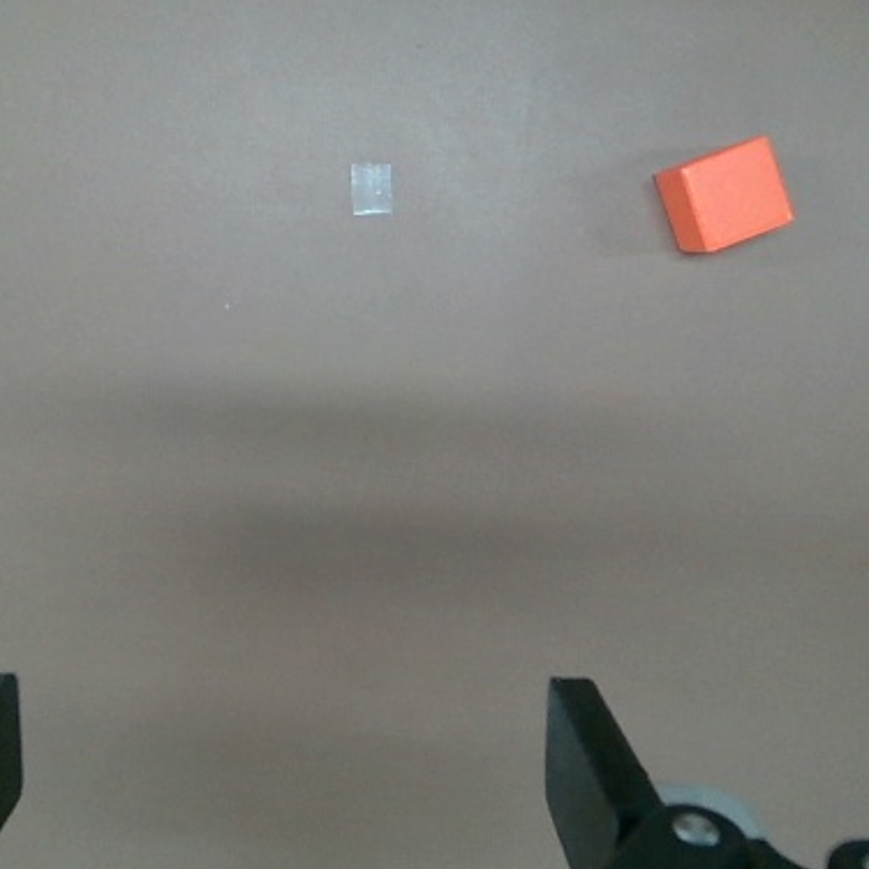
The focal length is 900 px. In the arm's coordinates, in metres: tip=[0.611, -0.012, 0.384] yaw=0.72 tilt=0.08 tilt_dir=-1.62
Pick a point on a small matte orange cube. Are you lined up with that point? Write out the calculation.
Small matte orange cube: at (722, 197)
Spot straight below the gripper: (362, 366)
Offset right in the image ≈ 0.197 m
Offset up in the image ≈ 0.097 m
Image right, in the arm's axes = (cos(yaw), sin(yaw)) = (cos(0.72), sin(0.72)) = (0.752, 0.659)
Image up, in the arm's axes = (-sin(yaw), cos(yaw)) = (-0.659, 0.752)
Move = offset right · image right + offset up · image up = 0.197 · (0.752, 0.659) + 0.097 · (-0.659, 0.752) = (0.084, 0.203) m
Target = tip + move = (0.611, -0.012) + (0.084, 0.203) = (0.695, 0.191) m
Distance to move = √(0.084² + 0.203²) = 0.220 m
Lined up (within 0.02 m)? 0.220 ≥ 0.02, so no
